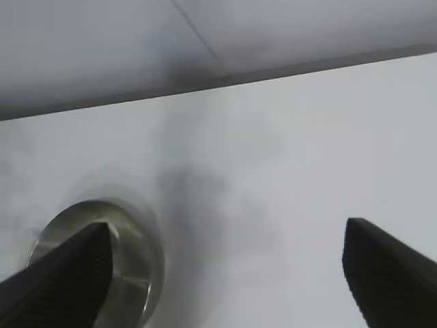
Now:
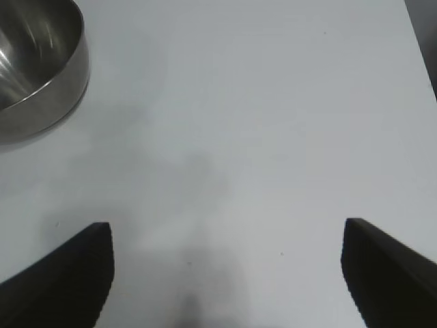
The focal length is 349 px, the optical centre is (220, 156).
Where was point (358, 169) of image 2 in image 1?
out of view
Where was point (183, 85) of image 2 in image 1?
[257, 307]
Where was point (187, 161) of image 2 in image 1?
out of view
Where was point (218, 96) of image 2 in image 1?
out of view
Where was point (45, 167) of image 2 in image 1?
out of view
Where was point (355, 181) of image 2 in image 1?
out of view
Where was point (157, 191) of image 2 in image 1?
out of view
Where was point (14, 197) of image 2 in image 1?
out of view
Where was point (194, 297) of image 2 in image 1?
out of view
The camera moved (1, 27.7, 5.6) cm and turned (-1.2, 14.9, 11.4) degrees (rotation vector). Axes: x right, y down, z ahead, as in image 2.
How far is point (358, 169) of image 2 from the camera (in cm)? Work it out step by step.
In image 1: out of view, so can't triangulate
Depth: about 35.9 cm
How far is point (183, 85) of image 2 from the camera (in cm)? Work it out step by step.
In image 1: (257, 307)
Lens distortion: small
With the camera's turn undone = (257, 307) rotated by (1.2, -14.9, -11.4) degrees = (195, 297)
Parallax in y = 297 - 85 = 212 px
Pixels from centre = 297 - 156 = 141 px
Depth = (focal length * move down - pixels from centre * move ahead) / parallax = (349 * 27.7 - 141 * 5.6) / 212 = (9667.3 - 789.6) / 212 = 8877.7 / 212 = 41.9 cm
